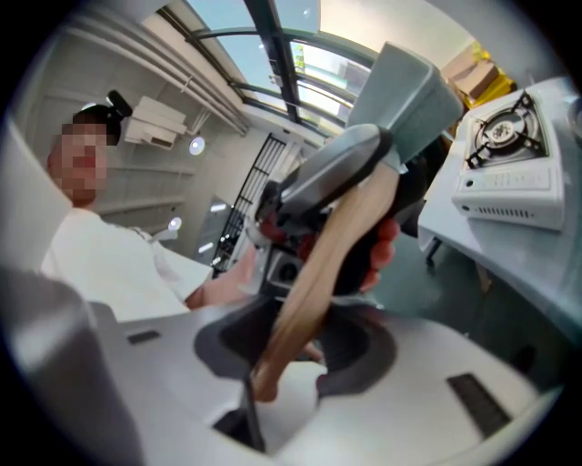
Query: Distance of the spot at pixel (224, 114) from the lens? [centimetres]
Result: around 317.7cm
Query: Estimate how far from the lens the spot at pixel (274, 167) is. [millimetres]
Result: around 4752mm
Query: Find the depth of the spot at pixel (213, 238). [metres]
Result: around 5.751m
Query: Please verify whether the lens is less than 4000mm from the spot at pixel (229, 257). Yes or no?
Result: no
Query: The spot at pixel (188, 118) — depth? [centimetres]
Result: around 286.4cm
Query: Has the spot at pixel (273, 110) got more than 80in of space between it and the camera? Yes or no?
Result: yes
